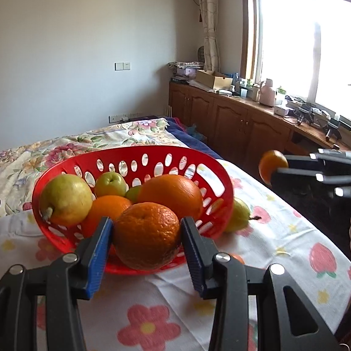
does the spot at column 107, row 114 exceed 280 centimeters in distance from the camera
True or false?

False.

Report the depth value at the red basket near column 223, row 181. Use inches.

9.6 inches.

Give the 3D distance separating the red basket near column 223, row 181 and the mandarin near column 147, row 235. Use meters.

0.167 meters.

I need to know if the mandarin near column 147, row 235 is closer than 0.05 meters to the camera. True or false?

False.

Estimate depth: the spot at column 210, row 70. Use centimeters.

181.1 centimeters.

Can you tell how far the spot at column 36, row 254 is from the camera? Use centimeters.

20.3 centimeters.

